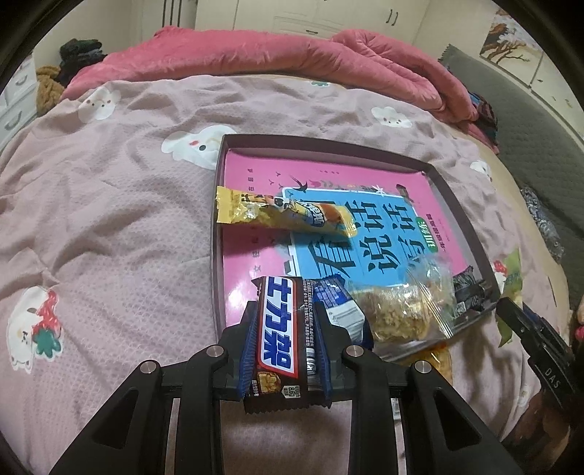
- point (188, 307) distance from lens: 14.2 centimeters
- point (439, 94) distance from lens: 62.7 centimeters
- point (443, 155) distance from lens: 33.3 centimeters
